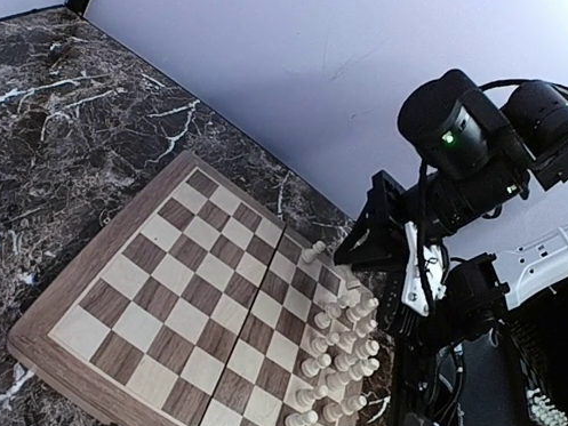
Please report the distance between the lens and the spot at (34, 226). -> about 11.1 in
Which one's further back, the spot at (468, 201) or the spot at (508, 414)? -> the spot at (508, 414)
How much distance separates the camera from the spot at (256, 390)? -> about 11.4 in
